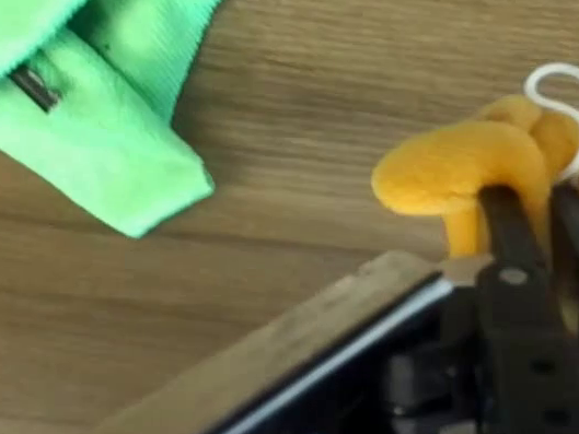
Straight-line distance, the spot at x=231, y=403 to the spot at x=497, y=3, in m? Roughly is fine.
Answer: 0.19 m
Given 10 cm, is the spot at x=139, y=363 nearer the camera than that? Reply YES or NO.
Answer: NO
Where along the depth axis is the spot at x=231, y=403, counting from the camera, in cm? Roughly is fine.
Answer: 10 cm
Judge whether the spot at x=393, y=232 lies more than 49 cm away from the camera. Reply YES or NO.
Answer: NO
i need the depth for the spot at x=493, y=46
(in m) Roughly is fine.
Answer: 0.26 m
